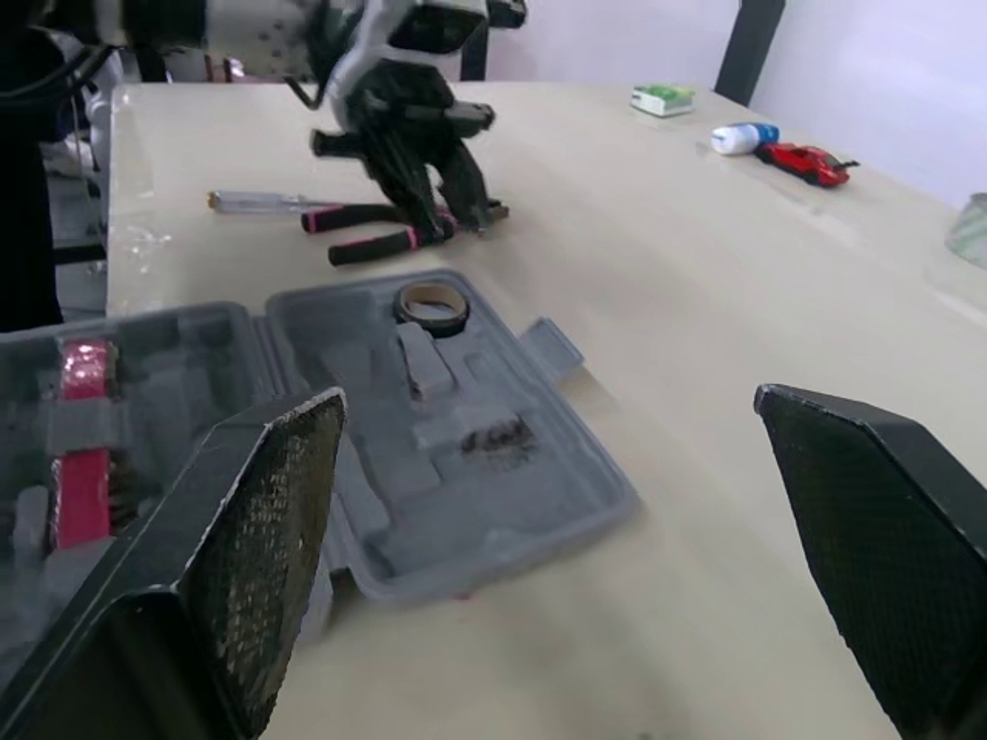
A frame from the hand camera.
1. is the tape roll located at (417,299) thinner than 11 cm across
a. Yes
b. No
a
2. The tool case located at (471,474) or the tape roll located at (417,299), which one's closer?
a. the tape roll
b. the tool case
b
